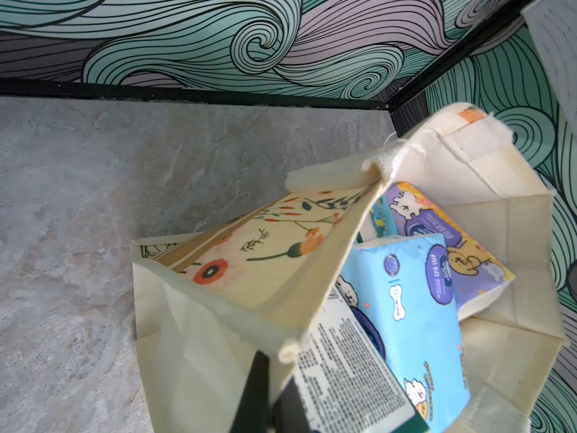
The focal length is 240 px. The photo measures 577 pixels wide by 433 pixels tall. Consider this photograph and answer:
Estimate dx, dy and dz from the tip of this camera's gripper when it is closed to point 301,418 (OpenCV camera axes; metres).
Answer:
(0.012, -0.003, -0.032)

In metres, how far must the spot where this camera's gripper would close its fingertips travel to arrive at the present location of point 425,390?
0.153

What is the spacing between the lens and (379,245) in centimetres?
19.5

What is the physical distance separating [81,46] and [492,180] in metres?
0.530

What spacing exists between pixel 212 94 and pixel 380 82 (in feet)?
1.461

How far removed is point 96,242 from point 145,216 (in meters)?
0.067

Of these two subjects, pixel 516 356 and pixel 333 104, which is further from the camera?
pixel 333 104

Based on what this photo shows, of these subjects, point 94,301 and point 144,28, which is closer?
point 94,301

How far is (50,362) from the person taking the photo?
9.77 inches

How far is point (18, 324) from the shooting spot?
242mm

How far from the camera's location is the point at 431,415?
0.182 meters

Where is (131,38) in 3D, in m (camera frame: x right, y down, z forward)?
(-0.228, -0.241, 0.334)

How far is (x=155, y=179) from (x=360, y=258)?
0.317 meters

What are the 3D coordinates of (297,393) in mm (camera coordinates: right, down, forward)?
(2, 49, 71)

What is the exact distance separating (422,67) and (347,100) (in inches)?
7.94

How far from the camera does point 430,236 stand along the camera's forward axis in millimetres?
221

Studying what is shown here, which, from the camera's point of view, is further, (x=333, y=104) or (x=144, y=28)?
(x=333, y=104)

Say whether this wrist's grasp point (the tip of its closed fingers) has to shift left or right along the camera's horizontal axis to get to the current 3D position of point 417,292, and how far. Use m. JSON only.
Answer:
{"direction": "right", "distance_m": 0.108}

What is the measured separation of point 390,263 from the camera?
191mm

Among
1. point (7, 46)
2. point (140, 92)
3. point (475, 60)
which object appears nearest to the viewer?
point (7, 46)

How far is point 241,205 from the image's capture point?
1.357 ft

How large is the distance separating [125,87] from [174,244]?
0.881ft

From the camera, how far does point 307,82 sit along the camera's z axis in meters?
0.559

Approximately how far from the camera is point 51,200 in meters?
0.284

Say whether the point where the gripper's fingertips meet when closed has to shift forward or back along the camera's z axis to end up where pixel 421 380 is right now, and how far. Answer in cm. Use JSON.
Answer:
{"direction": "forward", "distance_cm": 8.7}

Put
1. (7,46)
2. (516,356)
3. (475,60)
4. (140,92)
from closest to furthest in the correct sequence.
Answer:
(516,356) → (7,46) → (140,92) → (475,60)

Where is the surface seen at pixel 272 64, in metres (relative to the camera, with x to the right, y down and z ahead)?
(-0.034, -0.277, 0.477)
